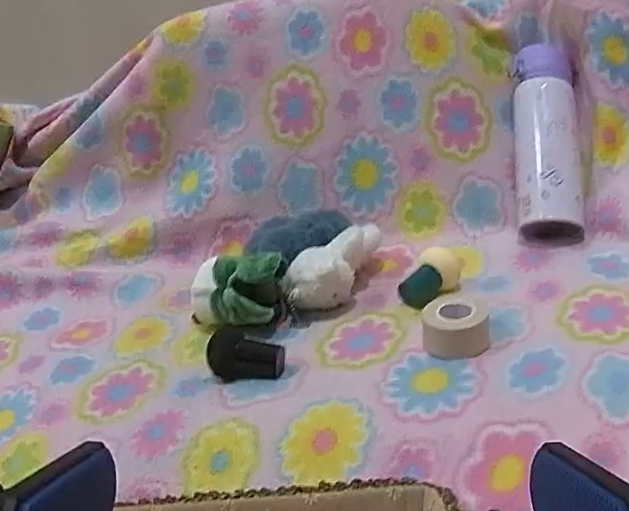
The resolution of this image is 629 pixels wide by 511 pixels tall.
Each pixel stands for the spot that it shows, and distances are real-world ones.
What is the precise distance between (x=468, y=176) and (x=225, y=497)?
39.3 cm

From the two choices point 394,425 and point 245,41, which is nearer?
point 394,425

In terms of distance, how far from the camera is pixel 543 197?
0.541 metres

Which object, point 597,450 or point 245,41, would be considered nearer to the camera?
point 597,450

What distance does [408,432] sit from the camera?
367mm

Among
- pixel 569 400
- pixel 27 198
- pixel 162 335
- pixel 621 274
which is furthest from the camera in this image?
pixel 27 198

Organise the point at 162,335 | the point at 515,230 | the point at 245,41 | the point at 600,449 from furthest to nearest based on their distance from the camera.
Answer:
the point at 245,41 → the point at 515,230 → the point at 162,335 → the point at 600,449

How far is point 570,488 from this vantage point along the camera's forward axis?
10.7 centimetres

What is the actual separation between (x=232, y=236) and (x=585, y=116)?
1.222 ft

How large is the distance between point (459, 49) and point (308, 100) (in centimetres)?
16.1

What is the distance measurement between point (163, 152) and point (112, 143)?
6.3 cm

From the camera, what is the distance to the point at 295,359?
0.475 m

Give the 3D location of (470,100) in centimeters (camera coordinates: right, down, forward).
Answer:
(15.2, -15.3, 61.1)

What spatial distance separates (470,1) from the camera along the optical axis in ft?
2.058

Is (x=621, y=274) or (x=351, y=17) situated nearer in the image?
(x=621, y=274)

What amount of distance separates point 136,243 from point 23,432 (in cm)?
27.6

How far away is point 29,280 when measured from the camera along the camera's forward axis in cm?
63.4

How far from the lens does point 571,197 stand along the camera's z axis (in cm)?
53.9

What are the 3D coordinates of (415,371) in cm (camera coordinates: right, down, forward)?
(6.8, 7.8, 42.8)

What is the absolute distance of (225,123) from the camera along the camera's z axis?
67.1 cm

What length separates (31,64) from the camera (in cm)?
75.1

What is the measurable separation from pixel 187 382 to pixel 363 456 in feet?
0.541

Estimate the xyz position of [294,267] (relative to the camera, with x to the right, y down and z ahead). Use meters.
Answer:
(-0.016, 0.009, 0.522)
